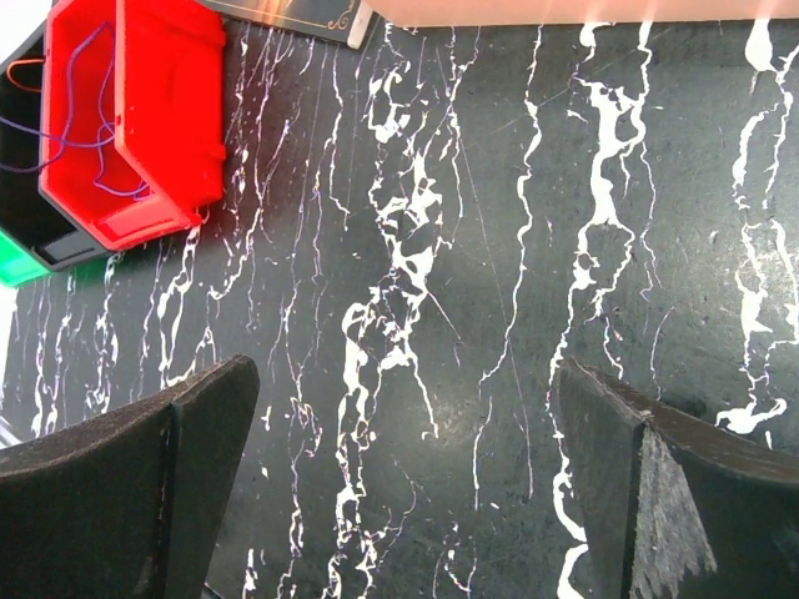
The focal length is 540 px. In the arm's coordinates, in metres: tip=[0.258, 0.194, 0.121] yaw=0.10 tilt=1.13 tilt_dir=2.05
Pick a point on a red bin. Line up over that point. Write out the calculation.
Red bin: at (116, 181)
Where the gripper would land: (563, 370)
Offset right in the picture ~ -0.350 m
Offset up in the picture ~ 0.152 m
Picture right, in the arm's axes = (cos(yaw), sin(yaw)) = (cos(0.10), sin(0.10)) = (0.995, 0.100)
Picture up, in the arm's axes = (-sin(yaw), cos(yaw)) = (-0.100, 0.995)
Move = offset right * picture right + offset up * picture up = -0.350 * (0.995, 0.100) + 0.152 * (-0.100, 0.995) = (-0.363, 0.116) m
New position = tip + move = (0.258, 0.194) + (-0.363, 0.116) = (-0.105, 0.310) m
Length of the move = sqrt((-0.363)**2 + 0.116**2) = 0.381 m
Lined up before the move (within 0.02 m)? 0.381 >= 0.02, so no
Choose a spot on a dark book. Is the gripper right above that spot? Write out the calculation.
Dark book: at (343, 30)
Where the gripper would land: (563, 370)
Offset right in the picture ~ -0.123 m
Offset up in the picture ~ 0.201 m
Picture right, in the arm's axes = (cos(yaw), sin(yaw)) = (cos(0.10), sin(0.10)) = (0.995, 0.100)
Picture up, in the arm's axes = (-sin(yaw), cos(yaw)) = (-0.100, 0.995)
Move = offset right * picture right + offset up * picture up = -0.123 * (0.995, 0.100) + 0.201 * (-0.100, 0.995) = (-0.142, 0.188) m
New position = tip + move = (0.258, 0.194) + (-0.142, 0.188) = (0.116, 0.382) m
Length of the move = sqrt((-0.142)**2 + 0.188**2) = 0.236 m
Lined up (within 0.02 m)? 0.236 >= 0.02, so no
